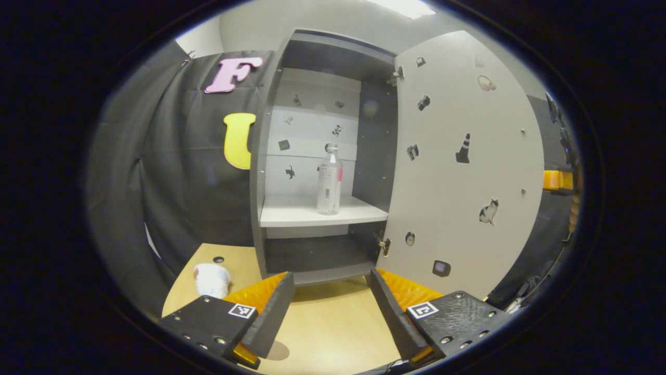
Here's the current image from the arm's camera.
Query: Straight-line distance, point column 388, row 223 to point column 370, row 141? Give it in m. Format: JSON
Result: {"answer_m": 0.346}
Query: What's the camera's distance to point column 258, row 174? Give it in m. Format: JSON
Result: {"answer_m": 0.314}
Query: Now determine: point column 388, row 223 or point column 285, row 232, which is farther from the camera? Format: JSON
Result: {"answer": "point column 285, row 232"}
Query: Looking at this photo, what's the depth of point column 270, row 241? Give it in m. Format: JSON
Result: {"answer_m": 0.593}
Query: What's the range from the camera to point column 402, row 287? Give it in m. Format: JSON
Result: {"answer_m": 0.102}
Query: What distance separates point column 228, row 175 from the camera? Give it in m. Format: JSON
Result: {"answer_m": 0.676}
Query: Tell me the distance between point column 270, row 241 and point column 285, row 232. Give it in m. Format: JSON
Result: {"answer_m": 0.077}
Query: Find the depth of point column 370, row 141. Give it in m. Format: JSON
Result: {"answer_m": 0.592}
